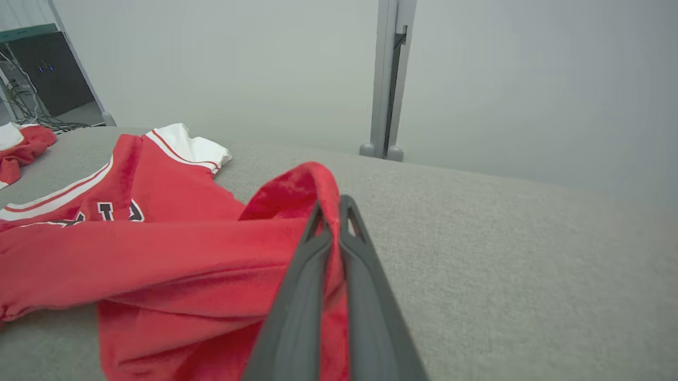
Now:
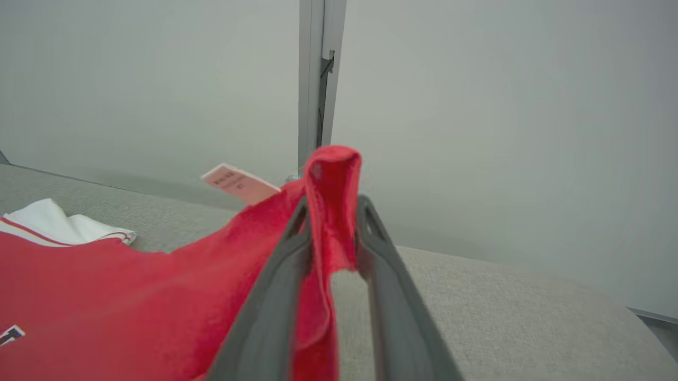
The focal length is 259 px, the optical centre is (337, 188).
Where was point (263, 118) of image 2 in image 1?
[344, 92]
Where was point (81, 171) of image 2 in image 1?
hidden
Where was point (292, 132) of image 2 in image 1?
[368, 102]
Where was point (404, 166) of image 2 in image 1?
[472, 125]
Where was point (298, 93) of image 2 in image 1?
[375, 66]
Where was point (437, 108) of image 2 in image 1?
[501, 64]
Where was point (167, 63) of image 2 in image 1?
[270, 53]
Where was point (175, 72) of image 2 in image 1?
[276, 61]
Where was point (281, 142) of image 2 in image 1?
[358, 112]
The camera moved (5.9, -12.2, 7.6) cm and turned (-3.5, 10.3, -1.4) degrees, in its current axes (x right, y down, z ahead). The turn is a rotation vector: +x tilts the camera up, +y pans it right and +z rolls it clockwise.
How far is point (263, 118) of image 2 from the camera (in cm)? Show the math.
In image 1: (344, 92)
Lens distortion: small
Without the rotation = (344, 92) rotated by (3.5, -10.3, 1.4) degrees = (299, 72)
Parallax in y = 72 - 118 = -46 px
Pixels from centre = 72 - 188 = -116 px
Depth = (focal length * move down - pixels from centre * move ahead) / parallax = (259 * (-12.2) - (-116) * 7.6) / (-46) = (-3159.8 - (-881.6)) / (-46) = -2278.2 / (-46) = 49.5 cm
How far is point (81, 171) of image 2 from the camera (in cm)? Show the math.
In image 1: hidden, so can't triangulate
Depth by eye ≈ 65.4 cm
